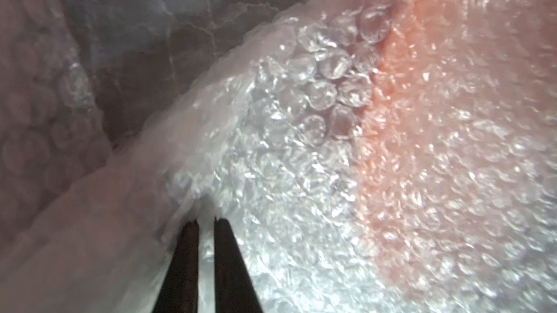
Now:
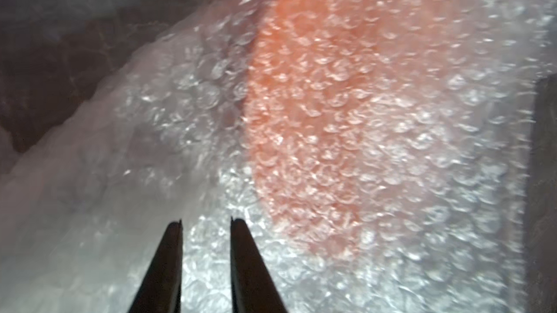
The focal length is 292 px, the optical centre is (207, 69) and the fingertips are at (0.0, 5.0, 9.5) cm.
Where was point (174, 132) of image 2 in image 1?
[280, 130]
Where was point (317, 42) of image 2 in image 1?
[442, 53]
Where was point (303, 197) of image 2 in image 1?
[393, 221]
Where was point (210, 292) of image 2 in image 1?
out of view
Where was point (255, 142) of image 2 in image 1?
[366, 157]
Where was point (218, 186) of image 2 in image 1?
[315, 199]
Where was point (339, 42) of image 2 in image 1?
[461, 57]
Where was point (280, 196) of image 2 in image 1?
[375, 218]
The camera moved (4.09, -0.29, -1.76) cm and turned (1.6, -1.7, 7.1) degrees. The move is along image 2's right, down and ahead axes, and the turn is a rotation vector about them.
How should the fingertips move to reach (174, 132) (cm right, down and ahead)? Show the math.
Match in image 1: (280, 130)
Lens distortion: small
Without the rotation = (280, 130) rotated by (-1.6, 1.7, -7.1) degrees = (297, 129)
Shift in x = 297 - 174 = 123 px
Pixels from centre = 297 - 207 = 90 px
Depth = (focal length × move right - pixels from centre × move ahead) / shift = (292 × 4.09 - 90 × (-1.76)) / 123 = (1194.28 - (-158.4)) / 123 = 1352.68 / 123 = 11.0 cm
Right of the camera ≈ -1.3 cm
Down from the camera ≈ 2.2 cm
Offset = (right, down, depth) - fingertips = (-1.3, 2.2, 11.0) - (0.0, 5.0, 9.5) = (-1.3, -2.8, 1.5) cm
Would closing now pinch that exact spot? no
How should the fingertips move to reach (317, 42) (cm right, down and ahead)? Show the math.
Match in image 1: (442, 53)
Lens distortion: small
Without the rotation = (442, 53) rotated by (-1.6, 1.7, -7.1) degrees = (453, 31)
Shift in x = 453 - 317 = 136 px
Pixels from centre = 453 - 207 = 246 px
Depth = (focal length × move right - pixels from centre × move ahead) / shift = (292 × 4.09 - 246 × (-1.76)) / 136 = (1194.28 - (-432.96)) / 136 = 1627.24 / 136 = 12.0 cm
Right of the camera = (x - centre x) × depth / focal length = (317 - 207) × 12.0 / 292 = 4.5 cm
Down from the camera = (y - centre y) × depth / focal length = (42 - 69) × 12.0 / 292 = -1.1 cm
Offset = (right, down, depth) - fingertips = (4.5, -1.1, 12.0) - (0.0, 5.0, 9.5) = (4.5, -6.1, 2.5) cm
Would closing now pinch that exact spot? no
